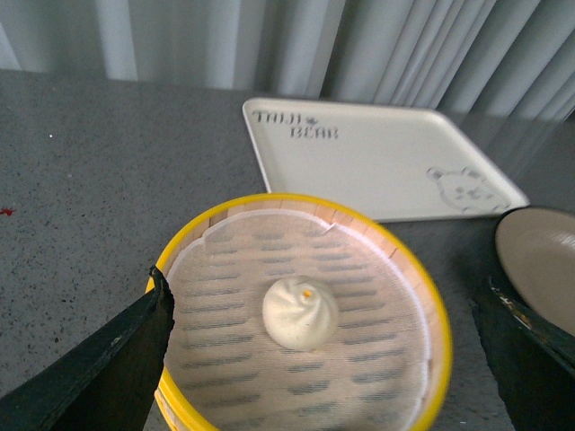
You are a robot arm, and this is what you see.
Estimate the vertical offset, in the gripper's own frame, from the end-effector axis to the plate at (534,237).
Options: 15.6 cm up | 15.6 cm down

15.6 cm down

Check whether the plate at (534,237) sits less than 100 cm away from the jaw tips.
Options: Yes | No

Yes

